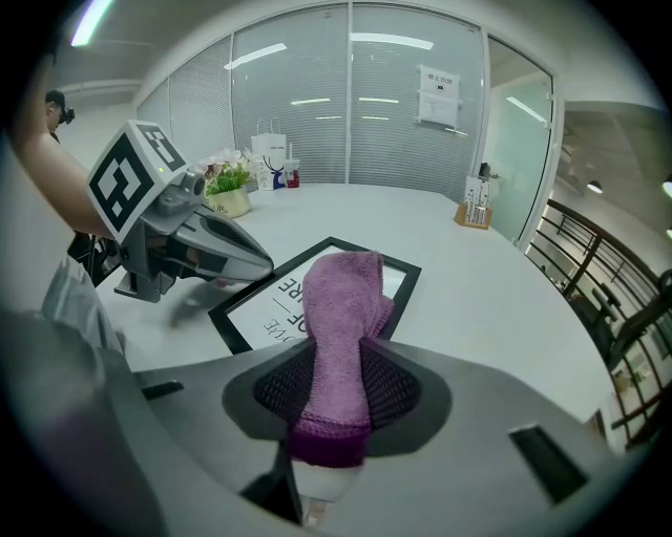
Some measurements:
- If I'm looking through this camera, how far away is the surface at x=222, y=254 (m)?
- ~0.127 m
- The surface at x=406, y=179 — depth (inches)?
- ~49.0 in
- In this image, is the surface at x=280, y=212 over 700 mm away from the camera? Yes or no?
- no
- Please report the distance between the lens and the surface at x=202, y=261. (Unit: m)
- ~0.120 m
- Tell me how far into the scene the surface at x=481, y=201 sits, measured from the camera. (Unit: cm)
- ~33.6 cm
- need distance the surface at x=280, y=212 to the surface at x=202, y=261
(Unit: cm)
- ~34.1 cm
